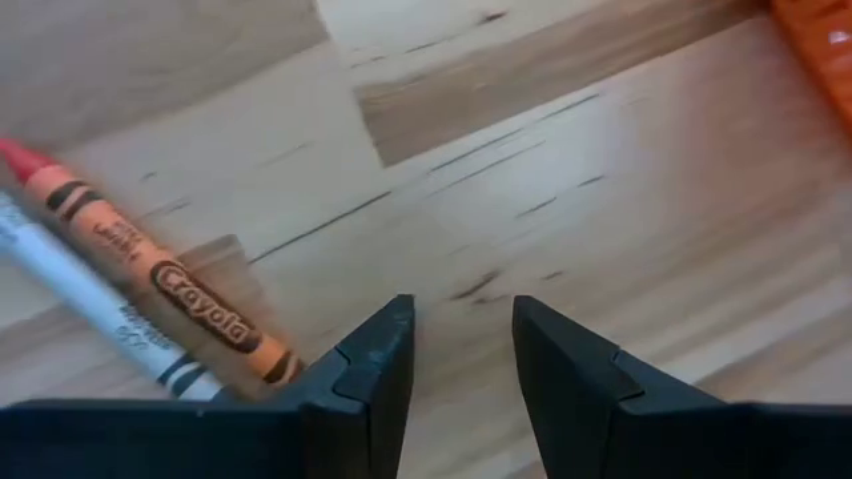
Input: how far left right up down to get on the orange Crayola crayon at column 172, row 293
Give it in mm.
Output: left 70 mm, then up 10 mm
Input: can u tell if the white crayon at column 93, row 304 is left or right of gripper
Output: left
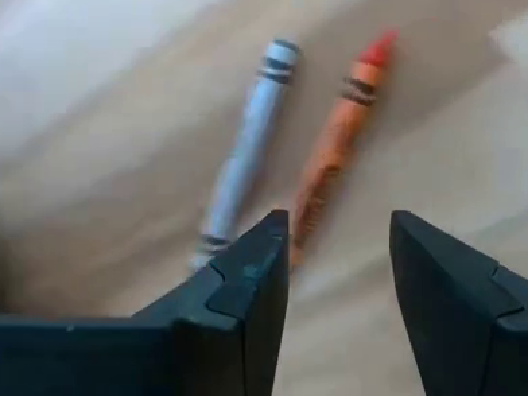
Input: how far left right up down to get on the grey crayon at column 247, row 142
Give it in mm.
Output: left 29 mm, then up 11 mm
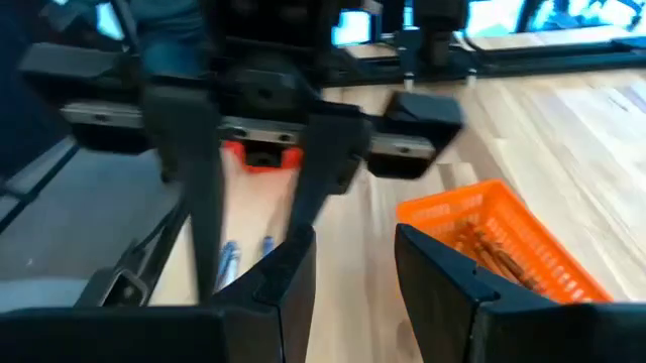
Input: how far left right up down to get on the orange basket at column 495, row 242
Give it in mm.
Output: right 154 mm, then down 115 mm
